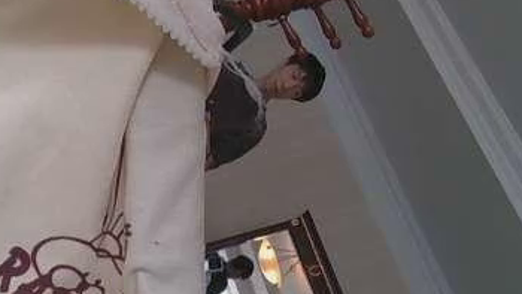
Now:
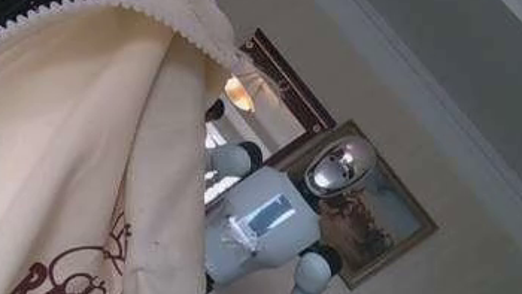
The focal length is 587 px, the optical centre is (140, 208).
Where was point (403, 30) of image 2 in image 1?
[443, 259]
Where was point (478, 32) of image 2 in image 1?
[515, 284]
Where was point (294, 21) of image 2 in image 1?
[342, 216]
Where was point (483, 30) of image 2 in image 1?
[521, 284]
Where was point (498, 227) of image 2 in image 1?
out of view
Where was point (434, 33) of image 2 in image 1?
[473, 272]
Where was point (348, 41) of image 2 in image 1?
[388, 251]
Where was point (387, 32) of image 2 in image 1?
[427, 255]
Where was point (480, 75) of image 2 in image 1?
out of view
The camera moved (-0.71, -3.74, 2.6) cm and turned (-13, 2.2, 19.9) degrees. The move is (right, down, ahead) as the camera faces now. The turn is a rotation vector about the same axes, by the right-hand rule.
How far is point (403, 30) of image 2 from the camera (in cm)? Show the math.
Match in image 1: (443, 259)
Lens distortion: small
Without the rotation = (443, 259) rotated by (13, -2.2, -19.9) degrees = (399, 24)
Shift in y = 24 − 30 = -6 px, too small to triangulate
Estimated depth ≈ 336.3 cm
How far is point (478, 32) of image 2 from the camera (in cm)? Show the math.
Match in image 1: (515, 284)
Lens distortion: small
Without the rotation = (515, 284) rotated by (13, -2.2, -19.9) degrees = (472, 24)
Shift in y = 24 − 32 = -8 px, too small to triangulate
Estimated depth ≈ 277.7 cm
